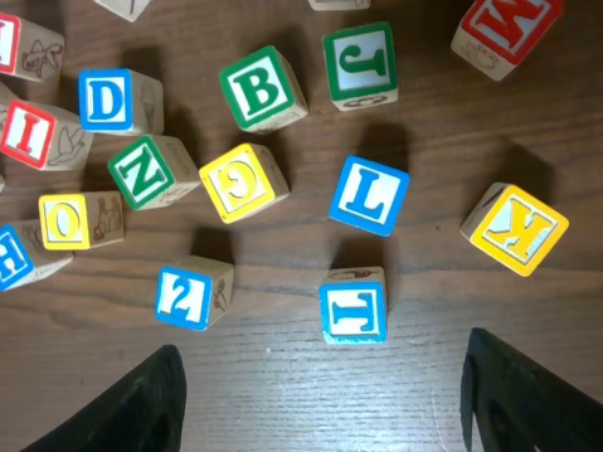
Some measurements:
(1) will need to grip the blue-lettered cube @ <371, 186>, how wide is it
Solution: 0.03m.
